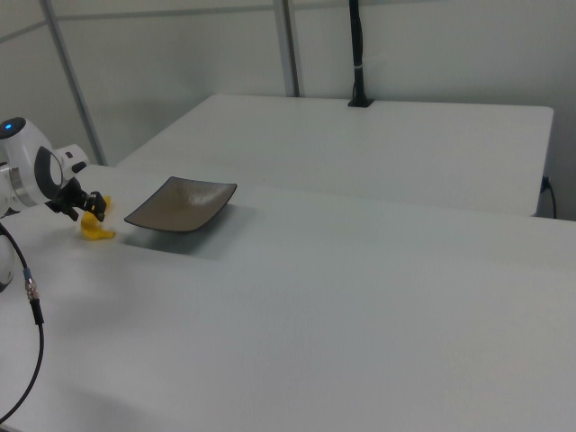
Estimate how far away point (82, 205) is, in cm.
131.3
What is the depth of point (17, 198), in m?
1.075
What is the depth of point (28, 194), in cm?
107.6
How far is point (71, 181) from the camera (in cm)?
124.9
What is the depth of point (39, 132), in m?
1.132
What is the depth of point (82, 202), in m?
1.310
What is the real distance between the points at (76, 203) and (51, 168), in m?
0.214
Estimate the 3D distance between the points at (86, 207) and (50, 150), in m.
0.199
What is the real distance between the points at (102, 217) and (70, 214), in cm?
7.9
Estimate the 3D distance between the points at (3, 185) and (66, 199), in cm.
39.9
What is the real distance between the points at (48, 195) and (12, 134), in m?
0.137
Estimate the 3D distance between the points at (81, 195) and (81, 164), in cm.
9.4
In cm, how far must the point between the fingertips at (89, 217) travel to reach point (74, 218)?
3.7
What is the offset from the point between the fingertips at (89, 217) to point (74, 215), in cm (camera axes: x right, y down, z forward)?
-3.7, -0.5, -0.6
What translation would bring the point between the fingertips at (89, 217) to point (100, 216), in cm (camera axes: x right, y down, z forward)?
3.6, -0.2, -2.5
